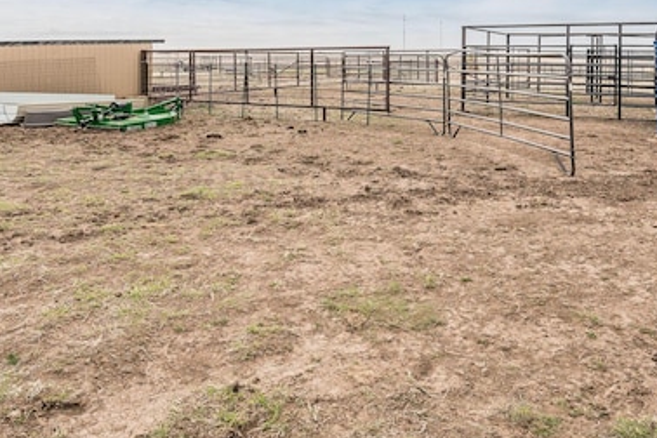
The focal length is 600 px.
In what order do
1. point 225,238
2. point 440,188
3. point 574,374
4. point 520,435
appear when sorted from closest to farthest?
1. point 520,435
2. point 574,374
3. point 225,238
4. point 440,188

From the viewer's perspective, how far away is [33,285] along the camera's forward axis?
4010 millimetres

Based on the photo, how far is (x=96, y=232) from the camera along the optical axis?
5.24 m

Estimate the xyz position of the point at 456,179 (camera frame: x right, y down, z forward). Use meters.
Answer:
(1.62, -0.51, 7.64)

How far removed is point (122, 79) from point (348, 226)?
42.4ft

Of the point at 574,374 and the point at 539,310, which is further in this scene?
the point at 539,310

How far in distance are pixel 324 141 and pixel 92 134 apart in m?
4.78

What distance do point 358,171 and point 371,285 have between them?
14.1 ft

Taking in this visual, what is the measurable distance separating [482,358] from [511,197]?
3933mm

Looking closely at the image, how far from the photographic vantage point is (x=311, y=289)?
399cm

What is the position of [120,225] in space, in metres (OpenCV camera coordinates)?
(-1.90, 0.05, 5.46)

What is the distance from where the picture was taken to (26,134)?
469 inches

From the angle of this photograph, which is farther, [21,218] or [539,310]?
[21,218]

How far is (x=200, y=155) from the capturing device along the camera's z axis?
31.1ft

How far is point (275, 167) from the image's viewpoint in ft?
27.8

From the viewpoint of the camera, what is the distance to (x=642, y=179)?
7.68 metres

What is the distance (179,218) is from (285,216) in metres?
1.02

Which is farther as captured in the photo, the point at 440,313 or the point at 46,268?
the point at 46,268

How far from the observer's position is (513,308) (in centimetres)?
374

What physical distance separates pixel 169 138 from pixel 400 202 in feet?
21.4

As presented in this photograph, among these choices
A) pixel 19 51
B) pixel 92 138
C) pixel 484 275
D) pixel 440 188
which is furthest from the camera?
pixel 19 51

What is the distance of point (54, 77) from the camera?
15.4 meters

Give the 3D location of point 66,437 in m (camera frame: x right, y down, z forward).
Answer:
(-1.05, 0.87, 2.45)
